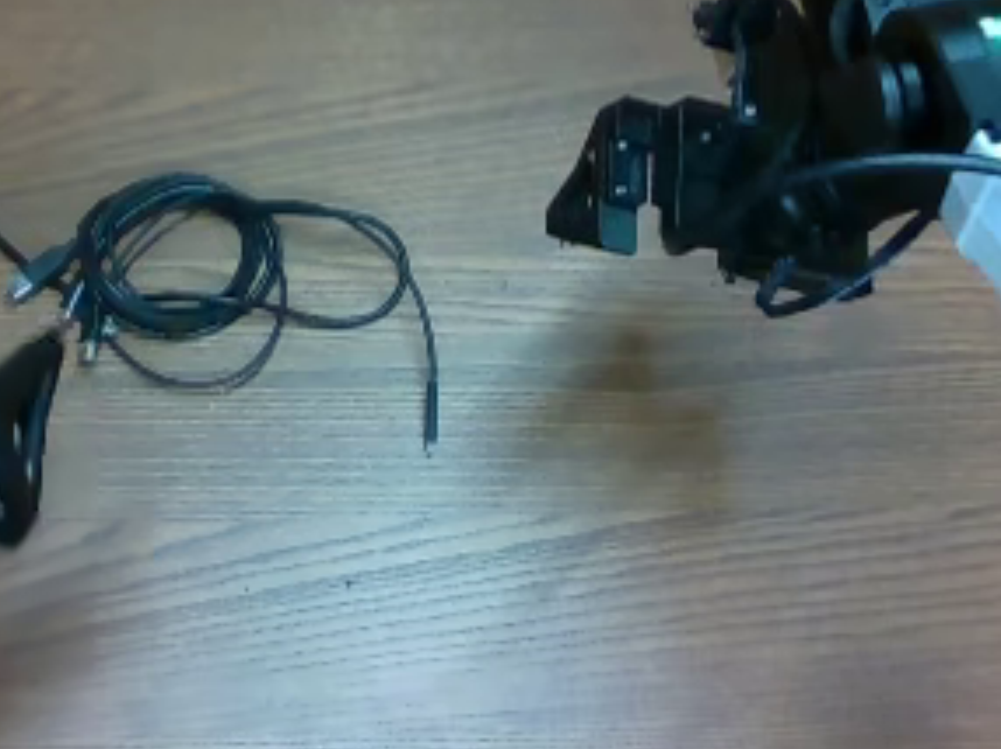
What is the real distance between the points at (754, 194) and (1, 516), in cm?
33.3
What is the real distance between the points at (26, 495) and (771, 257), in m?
0.330
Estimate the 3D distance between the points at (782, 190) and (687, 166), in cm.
4.3
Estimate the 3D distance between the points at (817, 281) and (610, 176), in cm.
10.8
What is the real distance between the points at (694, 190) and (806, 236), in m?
0.050
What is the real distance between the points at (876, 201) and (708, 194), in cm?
7.8
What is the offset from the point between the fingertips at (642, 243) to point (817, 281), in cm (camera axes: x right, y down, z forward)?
6.3, 2.0, -7.4
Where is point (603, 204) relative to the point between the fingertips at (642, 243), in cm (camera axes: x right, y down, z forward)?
-3.5, -1.3, -9.4
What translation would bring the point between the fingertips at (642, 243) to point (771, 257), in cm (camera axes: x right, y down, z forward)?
3.7, 0.9, -9.6
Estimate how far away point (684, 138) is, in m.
0.682
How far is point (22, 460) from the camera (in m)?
0.621
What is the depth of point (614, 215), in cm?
69.1
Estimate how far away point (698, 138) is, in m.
0.685
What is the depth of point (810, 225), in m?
0.657
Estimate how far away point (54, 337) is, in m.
0.637
